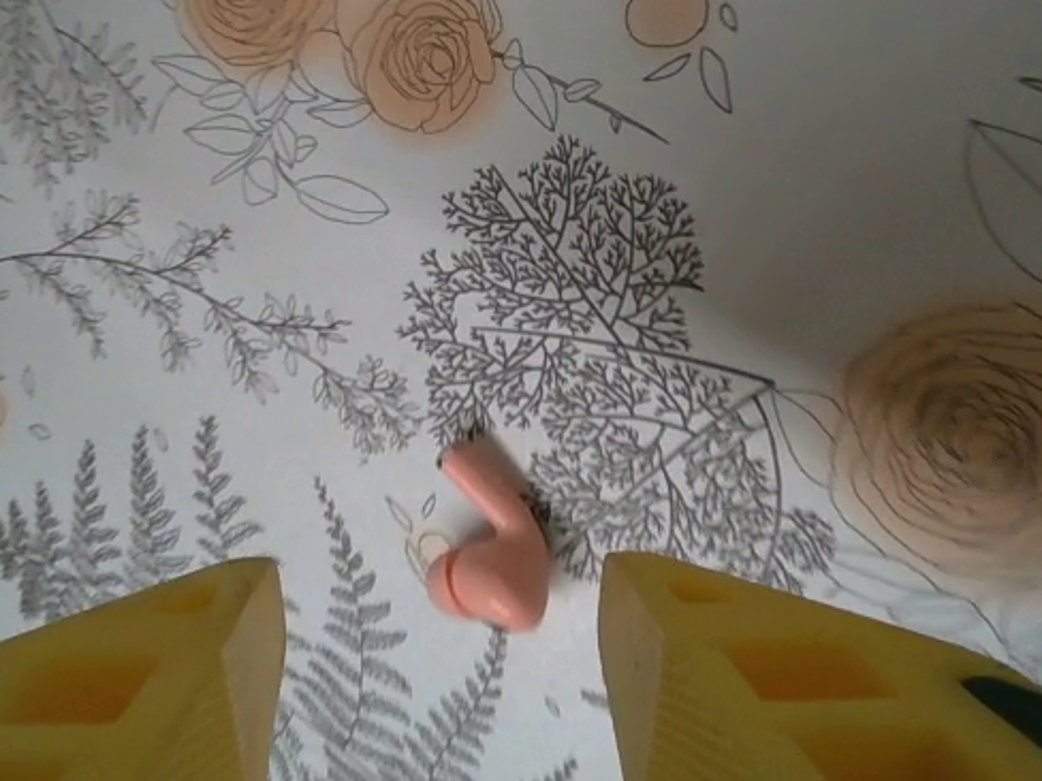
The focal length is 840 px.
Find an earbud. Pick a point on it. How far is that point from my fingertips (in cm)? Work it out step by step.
Where the fingertips would meet: at (441, 592), depth ≈ 9.3 cm
Earbud: at (490, 579), depth ≈ 13.6 cm
Ahead = object depth − fingertip depth = 13.6 − 9.3 = 4.3 cm
Right of the fingertips ≈ 0.8 cm
Down from the fingertips ≈ 1.4 cm
Straight-line distance = √(ahead² + right² + down²) = √(4.3² + 0.8² + 1.4²) = 4.6 cm
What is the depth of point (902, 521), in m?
0.12
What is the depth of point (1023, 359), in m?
0.11
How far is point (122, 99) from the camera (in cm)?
18.1
